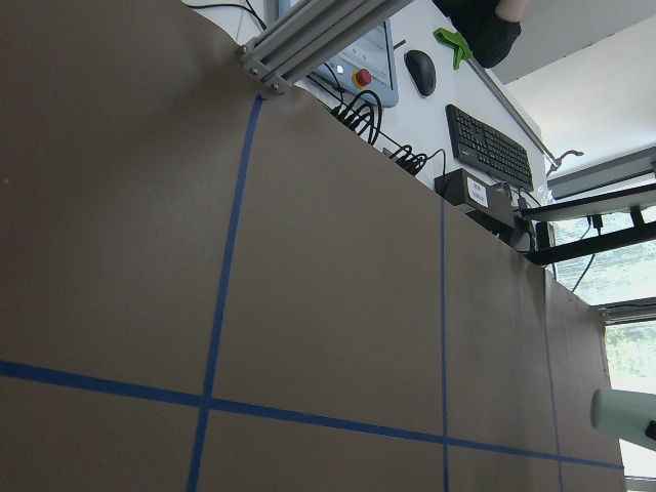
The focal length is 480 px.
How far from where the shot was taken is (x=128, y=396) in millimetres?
385

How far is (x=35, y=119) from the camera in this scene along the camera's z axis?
388mm

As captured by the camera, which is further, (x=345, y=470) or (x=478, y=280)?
(x=478, y=280)

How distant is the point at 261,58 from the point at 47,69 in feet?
0.724

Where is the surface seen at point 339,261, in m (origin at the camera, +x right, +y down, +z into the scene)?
(0.015, 0.018, 0.609)

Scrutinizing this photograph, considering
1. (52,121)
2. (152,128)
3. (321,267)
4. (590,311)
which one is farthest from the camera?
(590,311)

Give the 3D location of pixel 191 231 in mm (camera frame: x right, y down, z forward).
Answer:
(-133, -16, 462)

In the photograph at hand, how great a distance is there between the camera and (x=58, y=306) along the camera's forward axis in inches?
14.39

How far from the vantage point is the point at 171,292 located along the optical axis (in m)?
0.431

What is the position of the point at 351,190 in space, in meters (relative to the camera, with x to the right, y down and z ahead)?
(0.032, -0.079, 0.650)

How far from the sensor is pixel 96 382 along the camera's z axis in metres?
0.370

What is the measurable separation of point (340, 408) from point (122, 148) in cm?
36.6

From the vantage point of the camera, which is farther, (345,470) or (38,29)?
(345,470)

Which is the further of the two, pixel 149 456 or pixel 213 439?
pixel 213 439

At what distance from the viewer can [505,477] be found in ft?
2.519

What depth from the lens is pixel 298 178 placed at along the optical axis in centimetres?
58.7

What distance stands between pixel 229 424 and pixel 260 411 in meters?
0.039

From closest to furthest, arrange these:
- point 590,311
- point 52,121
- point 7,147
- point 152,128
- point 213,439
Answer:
point 7,147 → point 52,121 → point 213,439 → point 152,128 → point 590,311

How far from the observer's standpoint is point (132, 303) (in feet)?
1.327

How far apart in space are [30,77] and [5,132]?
2.19 inches

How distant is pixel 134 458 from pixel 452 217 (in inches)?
24.69

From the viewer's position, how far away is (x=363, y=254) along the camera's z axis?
0.645m

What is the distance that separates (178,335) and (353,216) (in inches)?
11.78
